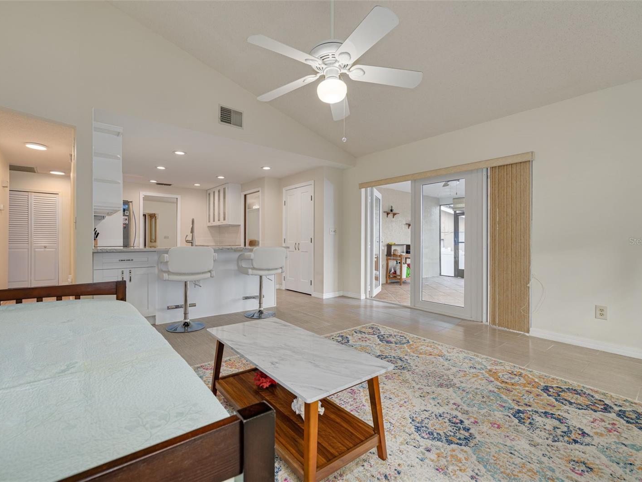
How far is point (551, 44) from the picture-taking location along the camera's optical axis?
2612 mm

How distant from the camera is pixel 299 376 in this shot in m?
1.29

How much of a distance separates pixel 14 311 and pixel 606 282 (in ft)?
14.8

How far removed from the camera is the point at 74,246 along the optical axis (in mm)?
2835

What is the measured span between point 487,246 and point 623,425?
2.25m

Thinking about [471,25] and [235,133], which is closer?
[471,25]

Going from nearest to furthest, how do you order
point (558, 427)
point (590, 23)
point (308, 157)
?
point (558, 427) < point (590, 23) < point (308, 157)

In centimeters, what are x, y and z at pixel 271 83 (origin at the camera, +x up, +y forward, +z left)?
(195, 365, 62)

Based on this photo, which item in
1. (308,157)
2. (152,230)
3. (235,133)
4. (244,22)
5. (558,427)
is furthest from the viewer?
(152,230)

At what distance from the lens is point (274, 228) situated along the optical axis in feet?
20.8

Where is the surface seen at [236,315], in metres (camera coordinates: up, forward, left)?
(-1.01, 3.96, 1.16)

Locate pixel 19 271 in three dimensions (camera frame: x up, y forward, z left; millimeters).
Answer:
(-612, 5574, 5976)

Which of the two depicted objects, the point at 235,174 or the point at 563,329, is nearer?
the point at 563,329

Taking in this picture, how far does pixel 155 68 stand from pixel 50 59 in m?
0.90

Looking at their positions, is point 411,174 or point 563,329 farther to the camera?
point 411,174

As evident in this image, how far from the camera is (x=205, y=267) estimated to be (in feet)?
11.1

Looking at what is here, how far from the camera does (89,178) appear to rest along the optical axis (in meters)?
2.84

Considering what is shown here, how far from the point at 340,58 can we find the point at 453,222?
9.71 ft

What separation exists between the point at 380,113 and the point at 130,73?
2.93m

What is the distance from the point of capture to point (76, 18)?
273 centimetres

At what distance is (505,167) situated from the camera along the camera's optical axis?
11.7 ft

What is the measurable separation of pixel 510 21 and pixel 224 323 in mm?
4040

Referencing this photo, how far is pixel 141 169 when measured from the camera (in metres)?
5.31
